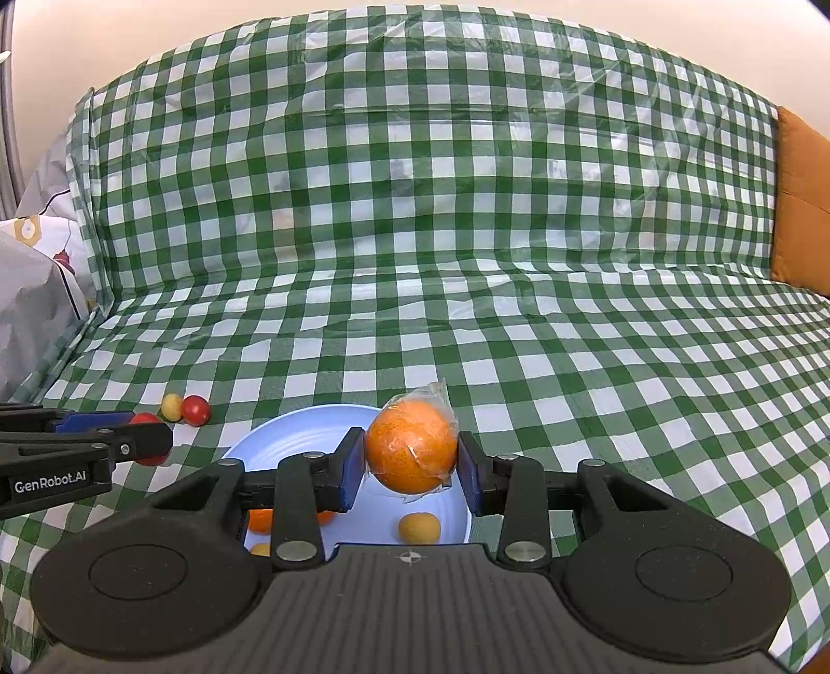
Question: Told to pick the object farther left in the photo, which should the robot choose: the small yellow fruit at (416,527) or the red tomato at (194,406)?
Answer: The red tomato.

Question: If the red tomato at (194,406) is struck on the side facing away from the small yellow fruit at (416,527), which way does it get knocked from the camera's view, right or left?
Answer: Right.

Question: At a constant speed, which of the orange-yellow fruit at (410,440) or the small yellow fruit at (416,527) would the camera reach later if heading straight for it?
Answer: The small yellow fruit.

